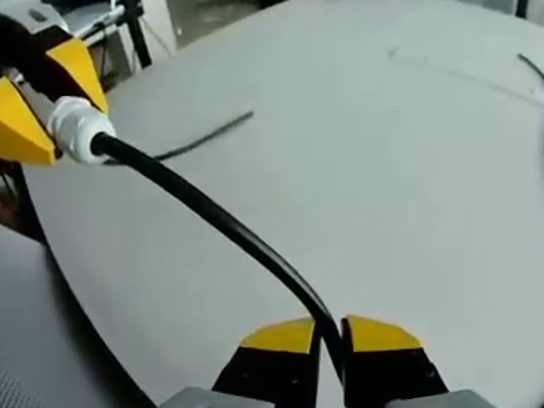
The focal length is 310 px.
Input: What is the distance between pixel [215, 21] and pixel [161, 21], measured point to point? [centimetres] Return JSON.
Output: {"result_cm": 168.4}
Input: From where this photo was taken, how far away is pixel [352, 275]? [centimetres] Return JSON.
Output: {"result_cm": 23.8}
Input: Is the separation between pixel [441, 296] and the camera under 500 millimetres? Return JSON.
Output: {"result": true}
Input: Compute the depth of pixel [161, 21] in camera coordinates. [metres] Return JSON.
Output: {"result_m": 1.688}
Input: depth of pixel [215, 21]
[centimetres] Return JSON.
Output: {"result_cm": 310.7}
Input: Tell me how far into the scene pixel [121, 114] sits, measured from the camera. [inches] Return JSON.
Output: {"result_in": 18.6}
